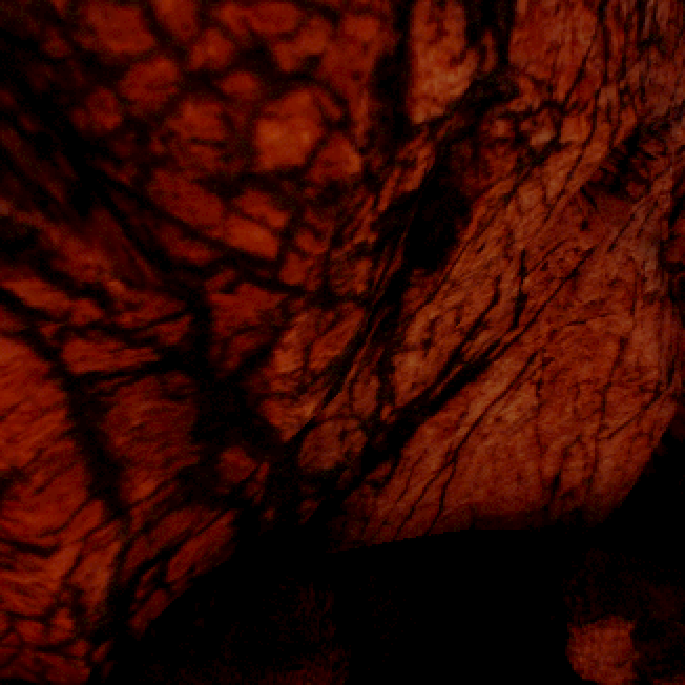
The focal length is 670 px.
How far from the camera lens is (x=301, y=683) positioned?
915cm

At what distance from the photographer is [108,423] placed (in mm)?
6714

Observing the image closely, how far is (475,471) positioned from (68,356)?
9.03m

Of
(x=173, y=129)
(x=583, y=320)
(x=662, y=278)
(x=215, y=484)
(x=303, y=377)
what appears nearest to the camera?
(x=173, y=129)

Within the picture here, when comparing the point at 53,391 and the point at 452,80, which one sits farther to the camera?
the point at 53,391

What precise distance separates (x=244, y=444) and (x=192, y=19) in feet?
14.6

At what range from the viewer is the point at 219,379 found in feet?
22.0

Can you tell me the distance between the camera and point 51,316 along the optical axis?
18.1 ft

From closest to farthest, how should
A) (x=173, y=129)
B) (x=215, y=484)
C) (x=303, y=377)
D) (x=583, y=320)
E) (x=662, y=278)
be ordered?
(x=173, y=129) < (x=303, y=377) < (x=215, y=484) < (x=583, y=320) < (x=662, y=278)

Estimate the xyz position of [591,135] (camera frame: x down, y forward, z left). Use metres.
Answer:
(-2.54, 7.69, -3.05)

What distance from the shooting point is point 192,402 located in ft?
22.6

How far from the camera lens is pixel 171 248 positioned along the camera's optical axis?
5552 millimetres

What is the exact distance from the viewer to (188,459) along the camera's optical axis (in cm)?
770

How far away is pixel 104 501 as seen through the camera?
23.9ft

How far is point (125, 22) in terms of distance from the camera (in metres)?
5.01

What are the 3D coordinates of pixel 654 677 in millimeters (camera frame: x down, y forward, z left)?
(6213, 12405, -5852)

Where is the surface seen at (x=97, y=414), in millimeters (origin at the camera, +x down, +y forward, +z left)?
(615, 6565, 2150)

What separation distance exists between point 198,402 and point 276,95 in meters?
3.16

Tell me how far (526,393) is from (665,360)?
12.3ft

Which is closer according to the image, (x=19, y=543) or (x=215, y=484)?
(x=19, y=543)

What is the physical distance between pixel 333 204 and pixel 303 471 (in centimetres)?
486

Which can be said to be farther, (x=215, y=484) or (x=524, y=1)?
(x=215, y=484)

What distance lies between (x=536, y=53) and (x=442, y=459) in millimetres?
7988
